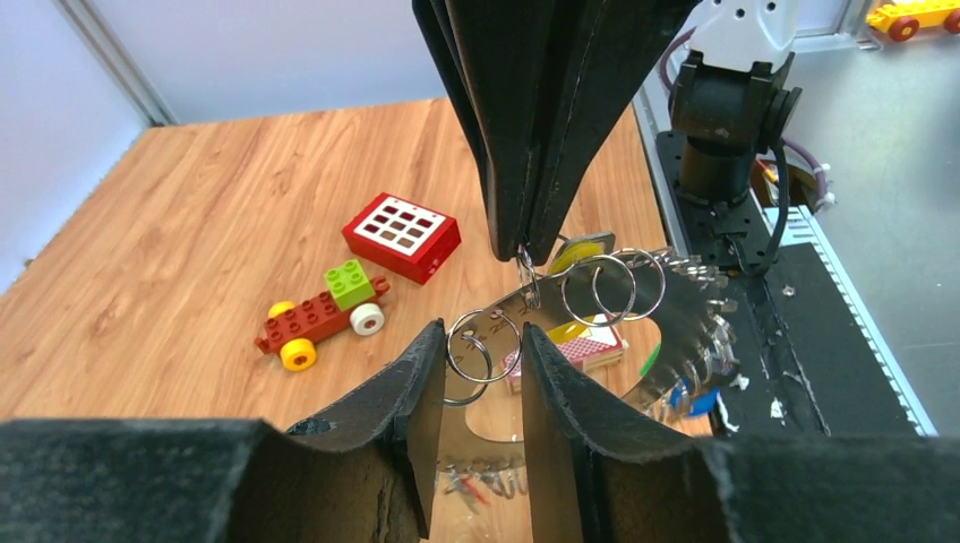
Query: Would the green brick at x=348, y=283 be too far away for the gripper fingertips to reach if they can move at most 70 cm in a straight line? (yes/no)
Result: No
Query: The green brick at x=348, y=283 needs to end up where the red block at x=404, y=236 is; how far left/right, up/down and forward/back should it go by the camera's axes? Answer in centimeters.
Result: 4.0 cm right, 4.3 cm up, 4.7 cm forward
